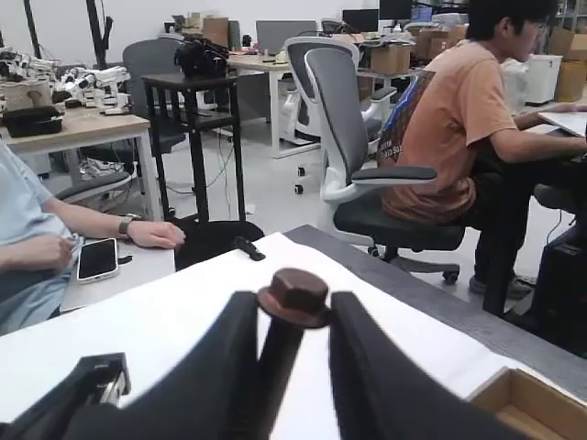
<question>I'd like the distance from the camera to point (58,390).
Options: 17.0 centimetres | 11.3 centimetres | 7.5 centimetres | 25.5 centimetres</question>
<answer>17.0 centimetres</answer>
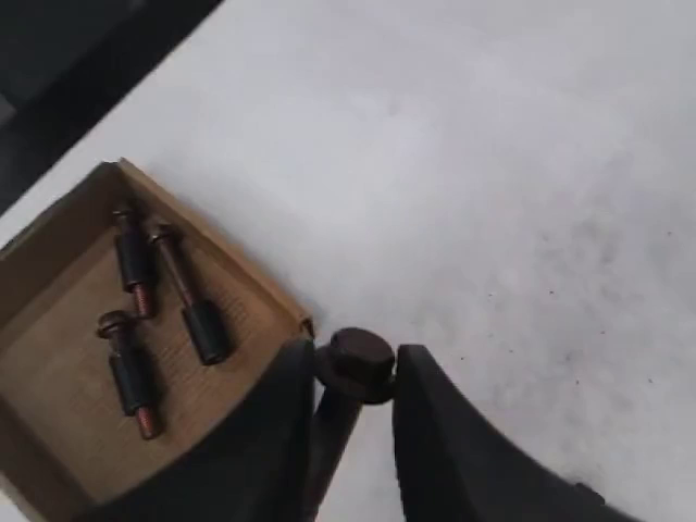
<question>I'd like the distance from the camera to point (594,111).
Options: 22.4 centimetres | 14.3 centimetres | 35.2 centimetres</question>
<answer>35.2 centimetres</answer>
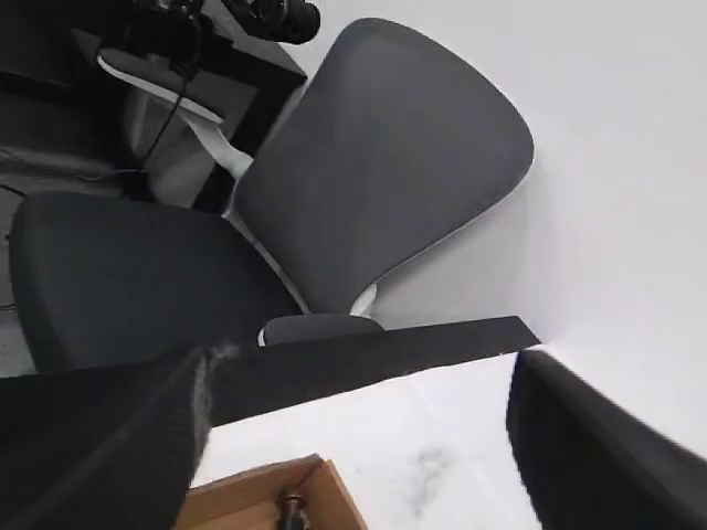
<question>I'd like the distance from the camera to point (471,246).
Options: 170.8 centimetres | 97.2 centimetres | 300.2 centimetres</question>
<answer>97.2 centimetres</answer>
